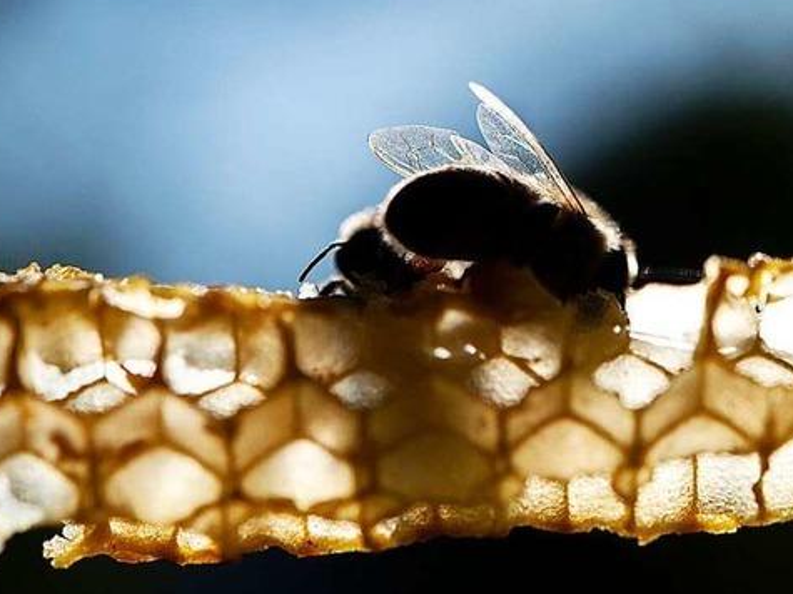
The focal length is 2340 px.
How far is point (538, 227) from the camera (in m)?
0.11
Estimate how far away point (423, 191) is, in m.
0.10
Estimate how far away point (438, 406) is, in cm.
10.0
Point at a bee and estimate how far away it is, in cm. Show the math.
Location: (478, 214)
Edge pixels: (351, 217), (618, 227)
Size in the image = √((618 - 351)² + (227 - 217)²) = 267 px
Physical size ≈ 1.2 cm
Distance from the camera = focal length · physical size / size in the image = 2340 · 1.2 / 267 = 10.5 cm
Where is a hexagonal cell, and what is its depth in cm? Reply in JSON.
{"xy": [161, 486], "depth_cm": 9.9}
